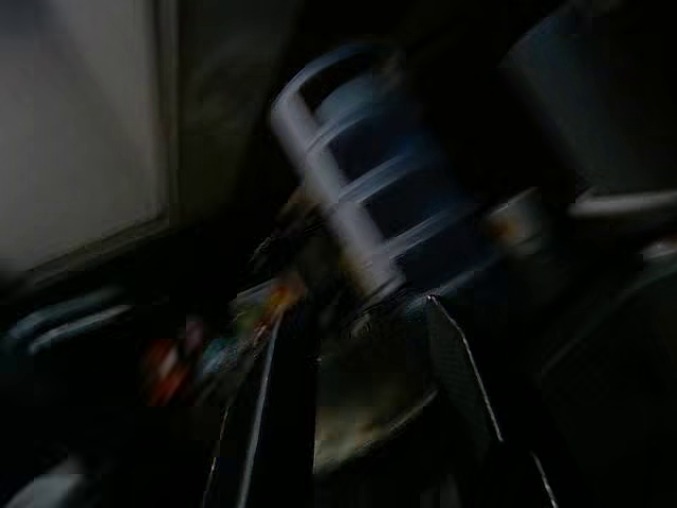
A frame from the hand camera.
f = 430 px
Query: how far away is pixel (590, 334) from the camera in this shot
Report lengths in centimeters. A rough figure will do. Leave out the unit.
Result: 39
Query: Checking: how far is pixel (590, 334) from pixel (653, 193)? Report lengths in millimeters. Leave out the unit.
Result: 155
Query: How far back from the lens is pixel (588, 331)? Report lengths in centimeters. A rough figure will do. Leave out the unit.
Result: 39
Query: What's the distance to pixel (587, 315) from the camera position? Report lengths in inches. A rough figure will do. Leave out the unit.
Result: 16
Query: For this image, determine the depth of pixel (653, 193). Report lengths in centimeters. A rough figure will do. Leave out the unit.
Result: 41
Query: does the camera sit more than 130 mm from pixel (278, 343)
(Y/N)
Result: N
